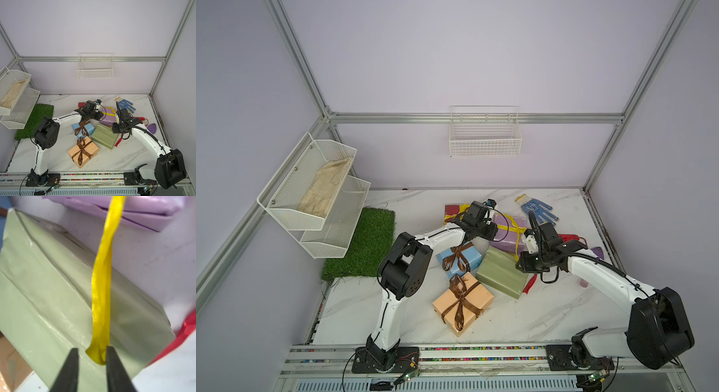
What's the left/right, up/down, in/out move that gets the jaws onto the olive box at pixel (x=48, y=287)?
4.0 centimeters left, 2.9 centimeters up, 4.1 centimeters forward
